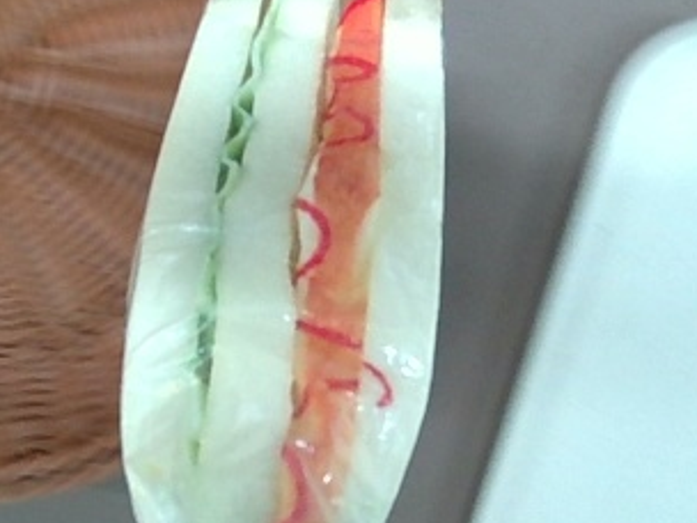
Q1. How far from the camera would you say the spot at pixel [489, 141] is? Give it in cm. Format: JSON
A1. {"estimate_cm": 32.0}

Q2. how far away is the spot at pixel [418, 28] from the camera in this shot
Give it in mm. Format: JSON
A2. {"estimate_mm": 160}

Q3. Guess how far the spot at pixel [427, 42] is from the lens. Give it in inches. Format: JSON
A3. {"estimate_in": 6.2}

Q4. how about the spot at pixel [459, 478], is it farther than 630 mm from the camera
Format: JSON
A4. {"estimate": false}

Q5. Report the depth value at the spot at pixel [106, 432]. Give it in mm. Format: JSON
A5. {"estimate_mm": 304}

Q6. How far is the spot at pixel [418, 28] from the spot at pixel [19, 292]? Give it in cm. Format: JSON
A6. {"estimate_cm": 22.1}

